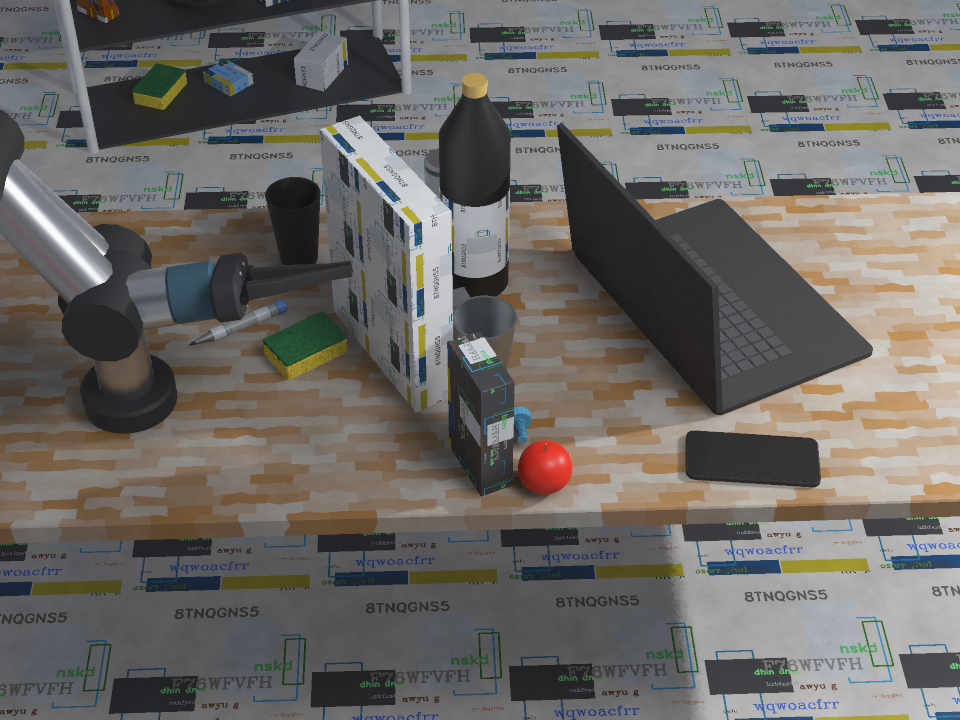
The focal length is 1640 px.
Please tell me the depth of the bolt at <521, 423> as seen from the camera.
approximately 1.9 m
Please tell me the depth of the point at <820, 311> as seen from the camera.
approximately 2.1 m
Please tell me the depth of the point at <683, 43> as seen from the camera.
approximately 3.8 m
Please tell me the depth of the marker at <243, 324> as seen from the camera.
approximately 2.1 m
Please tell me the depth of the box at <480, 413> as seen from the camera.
approximately 1.8 m
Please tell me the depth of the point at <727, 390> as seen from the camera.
approximately 2.0 m
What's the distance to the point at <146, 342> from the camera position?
approximately 1.9 m
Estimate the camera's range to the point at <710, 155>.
approximately 3.5 m
